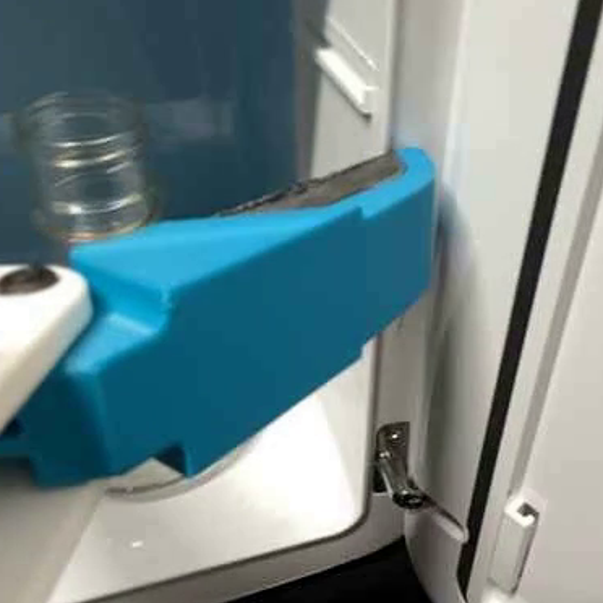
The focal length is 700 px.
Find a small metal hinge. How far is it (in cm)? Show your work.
Location: (394, 436)
Edges: (385, 424), (409, 509)
Apparent span = √((409 - 385)² + (509 - 424)²) = 88 px
Real span ≈ 2.8 cm
Distance from the camera = focal length · real span / apparent span = 700 · 2.8 / 88 = 22.3 cm
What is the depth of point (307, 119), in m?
0.24
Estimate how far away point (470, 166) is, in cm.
16.8
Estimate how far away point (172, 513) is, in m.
0.26
